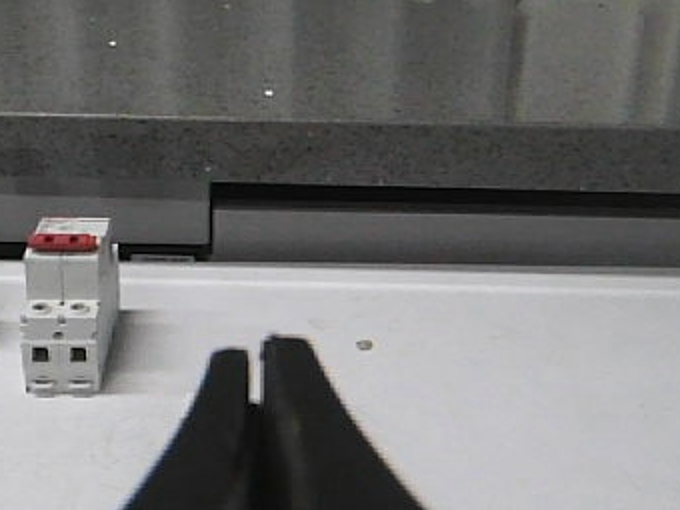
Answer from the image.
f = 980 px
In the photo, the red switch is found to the left of the gripper.
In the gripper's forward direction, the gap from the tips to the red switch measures 30.2 cm.
